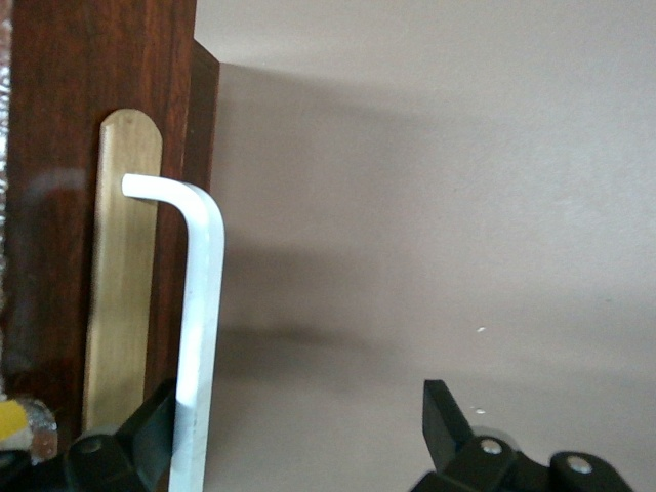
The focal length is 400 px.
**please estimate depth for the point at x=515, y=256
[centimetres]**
It's about 24.9 cm away.

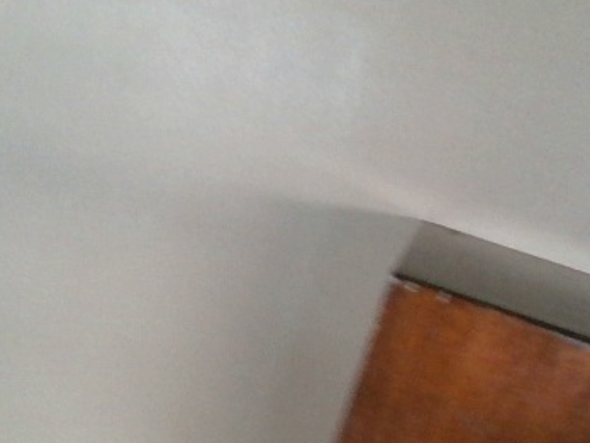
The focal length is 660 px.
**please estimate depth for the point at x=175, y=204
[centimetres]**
It's about 54.7 cm away.

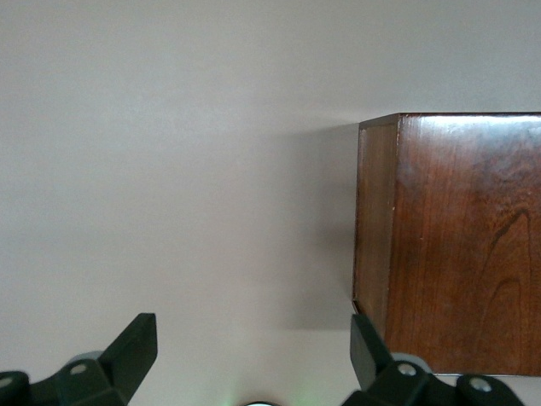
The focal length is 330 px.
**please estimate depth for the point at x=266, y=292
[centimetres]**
It's about 65.3 cm away.

